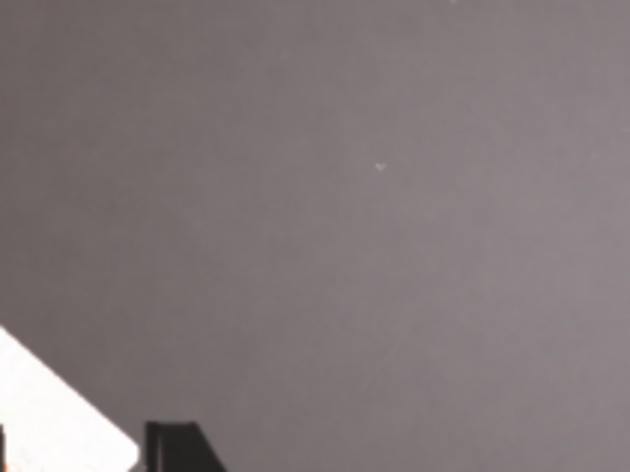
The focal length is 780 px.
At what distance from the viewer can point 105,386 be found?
202 mm

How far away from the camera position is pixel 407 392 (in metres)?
0.221

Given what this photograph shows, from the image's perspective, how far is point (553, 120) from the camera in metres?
0.218

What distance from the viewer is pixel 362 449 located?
0.221 m

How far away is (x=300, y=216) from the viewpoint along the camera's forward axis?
206 mm

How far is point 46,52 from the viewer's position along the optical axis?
0.183 m

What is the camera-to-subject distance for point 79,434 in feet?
0.660

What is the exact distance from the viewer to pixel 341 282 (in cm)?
21.2
